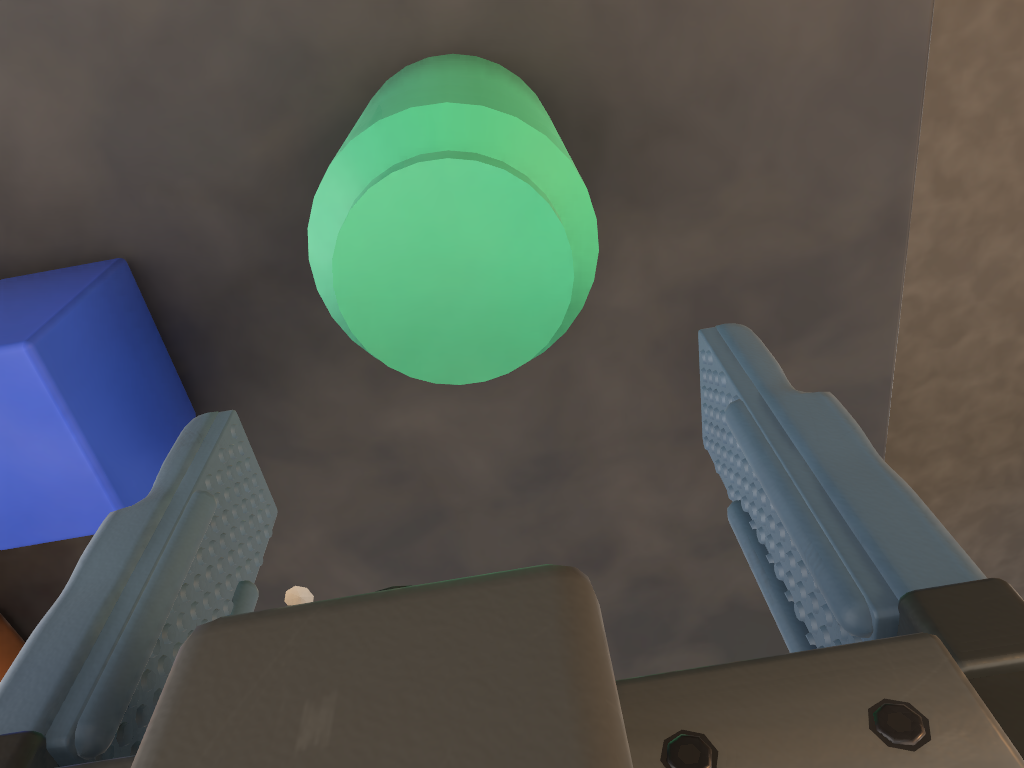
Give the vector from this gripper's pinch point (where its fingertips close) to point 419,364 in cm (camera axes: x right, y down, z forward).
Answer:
(-1.1, -1.3, -0.7)

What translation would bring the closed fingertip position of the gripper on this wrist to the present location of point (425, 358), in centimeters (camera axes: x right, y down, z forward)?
(-1.0, -1.4, -0.8)

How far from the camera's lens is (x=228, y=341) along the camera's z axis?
9.70 inches

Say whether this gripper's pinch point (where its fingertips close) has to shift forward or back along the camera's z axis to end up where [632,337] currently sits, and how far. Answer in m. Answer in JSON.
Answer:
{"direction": "forward", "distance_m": 0.096}

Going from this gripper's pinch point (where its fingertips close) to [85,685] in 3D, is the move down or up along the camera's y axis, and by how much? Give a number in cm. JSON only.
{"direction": "down", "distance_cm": 3.0}

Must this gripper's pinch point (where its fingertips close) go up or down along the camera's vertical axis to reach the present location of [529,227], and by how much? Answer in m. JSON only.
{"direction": "up", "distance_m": 0.038}

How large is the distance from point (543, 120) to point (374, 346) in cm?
6.4

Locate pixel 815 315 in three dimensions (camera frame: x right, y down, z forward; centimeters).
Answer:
(10.4, -2.3, 25.4)

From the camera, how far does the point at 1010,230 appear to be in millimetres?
1071

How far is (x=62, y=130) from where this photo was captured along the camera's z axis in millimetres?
211

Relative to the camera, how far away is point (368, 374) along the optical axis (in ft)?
0.839

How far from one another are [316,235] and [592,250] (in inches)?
2.20

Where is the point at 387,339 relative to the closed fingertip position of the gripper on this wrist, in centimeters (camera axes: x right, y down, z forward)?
(-1.7, -1.7, -1.0)

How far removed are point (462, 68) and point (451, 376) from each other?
0.267 ft

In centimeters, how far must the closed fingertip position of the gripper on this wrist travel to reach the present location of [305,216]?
10.7

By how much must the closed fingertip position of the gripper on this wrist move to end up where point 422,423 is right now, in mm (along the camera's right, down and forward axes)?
(-25, 6, 109)

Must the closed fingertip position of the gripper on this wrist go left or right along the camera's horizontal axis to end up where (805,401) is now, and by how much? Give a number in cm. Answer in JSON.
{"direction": "right", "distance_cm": 5.5}

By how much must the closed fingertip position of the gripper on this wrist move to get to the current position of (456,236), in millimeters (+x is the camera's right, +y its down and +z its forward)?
(-3, -36, -20)

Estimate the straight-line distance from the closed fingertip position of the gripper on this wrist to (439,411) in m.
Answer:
0.108

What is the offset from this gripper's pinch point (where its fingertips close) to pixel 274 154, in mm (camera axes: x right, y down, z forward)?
(-62, -76, 60)
